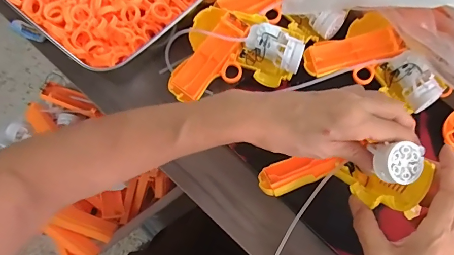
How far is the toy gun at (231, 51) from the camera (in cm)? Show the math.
Endpoints: (171, 93), (294, 73)
True size ≈ 14.5 cm
Size in pixels = √((294 - 171)² + (93 - 73)²) = 125 px
Focal length ≈ 350 px
Distance = focal length · true size / size in pixels = 350 · 14.5 / 125 = 40.6 cm
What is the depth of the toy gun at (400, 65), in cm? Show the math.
Endpoints: (350, 25), (426, 108)
True size ≈ 13.1 cm
Size in pixels = √((426 - 350)² + (108 - 25)²) = 113 px
Distance = focal length · true size / size in pixels = 350 · 13.1 / 113 = 40.6 cm
